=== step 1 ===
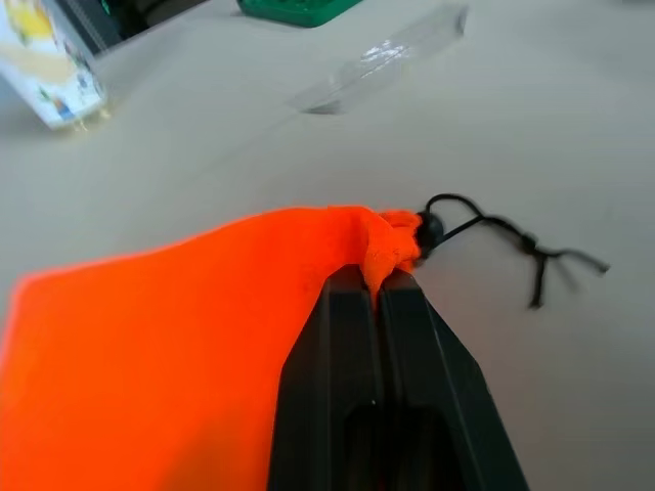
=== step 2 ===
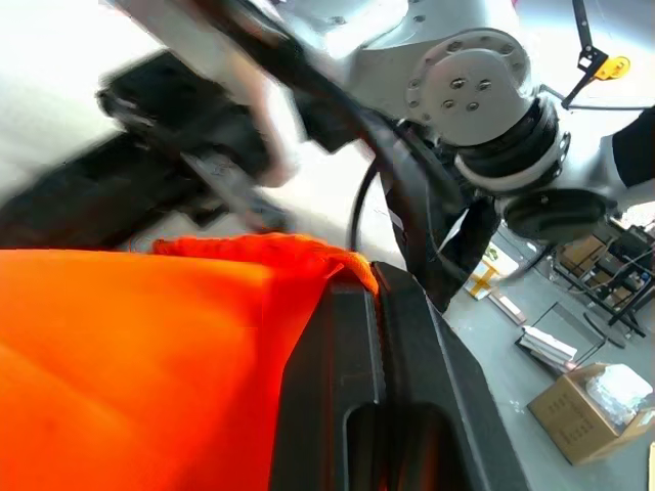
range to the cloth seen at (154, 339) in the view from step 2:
9 centimeters
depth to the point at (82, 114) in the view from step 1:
35 centimeters
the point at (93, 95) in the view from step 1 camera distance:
35 centimeters
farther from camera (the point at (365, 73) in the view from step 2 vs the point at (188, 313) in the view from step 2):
The point at (365, 73) in the view from step 2
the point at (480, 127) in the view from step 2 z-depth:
22 centimeters
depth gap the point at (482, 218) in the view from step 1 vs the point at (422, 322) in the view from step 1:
8 centimeters
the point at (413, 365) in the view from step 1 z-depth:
6 centimeters
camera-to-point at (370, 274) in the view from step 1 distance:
8 centimeters
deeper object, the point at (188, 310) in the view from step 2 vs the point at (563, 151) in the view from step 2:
The point at (563, 151) in the view from step 2
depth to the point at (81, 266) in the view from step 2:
9 centimeters
